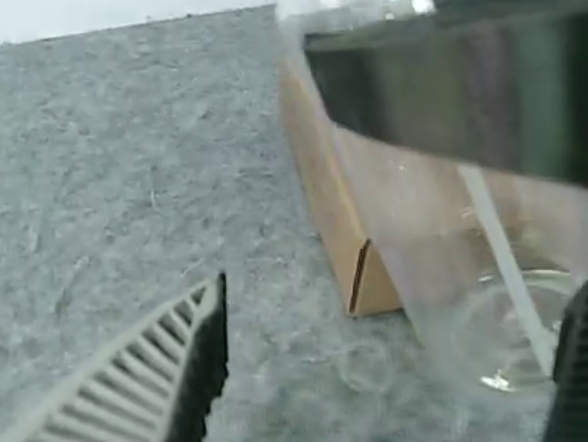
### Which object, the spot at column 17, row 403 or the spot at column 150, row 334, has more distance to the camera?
the spot at column 17, row 403

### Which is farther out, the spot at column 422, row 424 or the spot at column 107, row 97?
the spot at column 107, row 97

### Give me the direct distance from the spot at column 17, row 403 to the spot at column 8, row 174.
0.162 m

